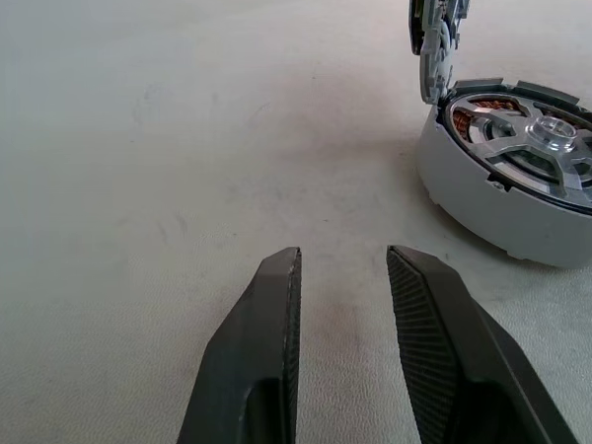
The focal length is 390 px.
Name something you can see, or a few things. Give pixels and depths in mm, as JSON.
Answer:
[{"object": "rotor", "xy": [540, 149], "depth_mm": 142}]

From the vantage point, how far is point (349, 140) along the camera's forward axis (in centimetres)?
17.9

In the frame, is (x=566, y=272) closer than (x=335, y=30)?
Yes

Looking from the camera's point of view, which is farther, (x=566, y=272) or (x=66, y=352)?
(x=566, y=272)

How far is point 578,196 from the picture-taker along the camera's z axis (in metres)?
0.127

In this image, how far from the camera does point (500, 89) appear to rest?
6.93 inches

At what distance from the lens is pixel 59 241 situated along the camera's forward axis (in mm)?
123

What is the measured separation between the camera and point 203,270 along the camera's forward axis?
121 millimetres

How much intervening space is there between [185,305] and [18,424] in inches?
1.79

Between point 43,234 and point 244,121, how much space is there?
9.4 centimetres

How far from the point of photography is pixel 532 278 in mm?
135

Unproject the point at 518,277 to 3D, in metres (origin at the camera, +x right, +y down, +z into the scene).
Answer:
(0.078, 0.020, 0.134)

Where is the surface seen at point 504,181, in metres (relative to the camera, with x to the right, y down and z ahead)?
(0.072, -0.014, 0.132)

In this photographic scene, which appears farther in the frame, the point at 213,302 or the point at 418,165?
the point at 418,165

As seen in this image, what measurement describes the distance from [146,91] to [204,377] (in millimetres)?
163

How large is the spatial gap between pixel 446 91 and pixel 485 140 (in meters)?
0.027

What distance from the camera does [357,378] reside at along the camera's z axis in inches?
4.02

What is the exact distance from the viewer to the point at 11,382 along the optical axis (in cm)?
9.3
